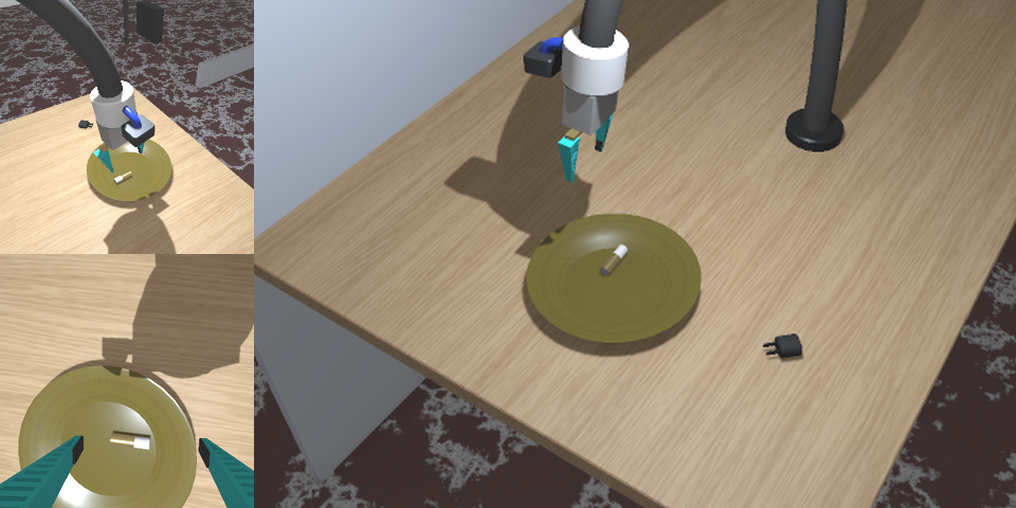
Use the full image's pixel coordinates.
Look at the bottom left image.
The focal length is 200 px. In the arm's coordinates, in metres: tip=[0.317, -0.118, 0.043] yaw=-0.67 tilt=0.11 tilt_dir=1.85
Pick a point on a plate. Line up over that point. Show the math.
Plate: pixel (105, 465)
Going straight down, the gripper lands at: (150, 400)
Offset right in the picture ≈ -0.060 m
Offset up in the picture ≈ -0.095 m
Picture right, in the arm's axes = (cos(yaw), sin(yaw)) = (cos(-0.67), sin(-0.67)) = (0.784, -0.621)
Picture up, in the arm's axes = (-sin(yaw), cos(yaw)) = (0.621, 0.784)
Move = offset right × picture right + offset up × picture up = -0.060 × (0.784, -0.621) + (-0.095) × (0.621, 0.784) = (-0.106, -0.037) m
Target = tip + move = (0.317, -0.118) + (-0.106, -0.037) = (0.211, -0.155) m
Distance to move = √((-0.106)² + (-0.037)²) = 0.112 m
Lined up before the move (within 0.02 m)? 0.112 ≥ 0.02, so no
